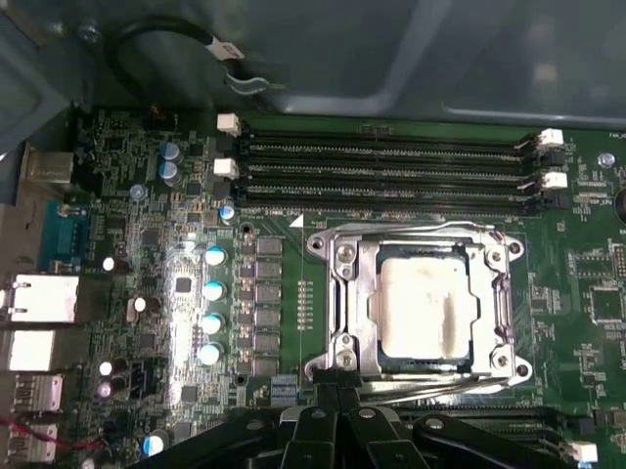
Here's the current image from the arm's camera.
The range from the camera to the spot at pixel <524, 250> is nineteen centimetres.
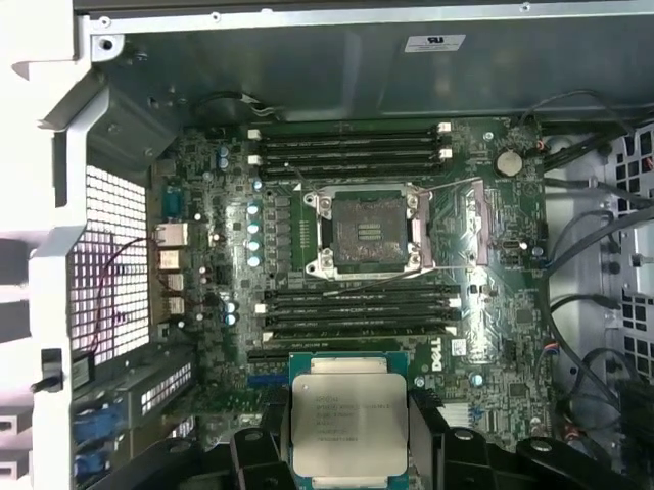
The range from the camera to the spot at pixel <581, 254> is thirty-four centimetres.
